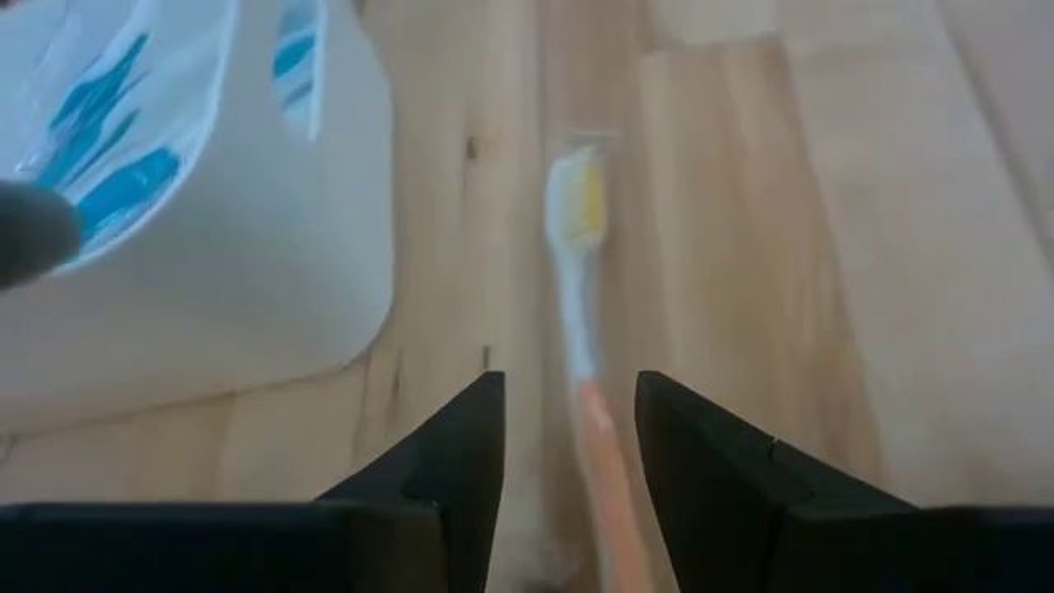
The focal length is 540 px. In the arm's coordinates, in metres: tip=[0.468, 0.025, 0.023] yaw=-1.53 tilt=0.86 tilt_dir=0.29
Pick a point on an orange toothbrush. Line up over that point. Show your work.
Orange toothbrush: at (580, 356)
Where the gripper would land: (602, 427)
Gap right in the picture ≈ -0.004 m
Gap up in the picture ≈ 0.019 m
Picture right, in the arm's axes = (cos(yaw), sin(yaw)) = (cos(-1.53), sin(-1.53)) = (0.041, -0.999)
Picture up, in the arm's axes = (-sin(yaw), cos(yaw)) = (0.999, 0.041)
Move = gap right × picture right + gap up × picture up = -0.004 × (0.041, -0.999) + 0.019 × (0.999, 0.041) = (0.019, 0.005) m
Target = tip + move = (0.468, 0.025) + (0.019, 0.005) = (0.487, 0.030) m
Distance to move = √(0.019² + 0.005²) = 0.01965 m
Lined up before the move (within 0.02 m)? 0.01965 < 0.02, so yes
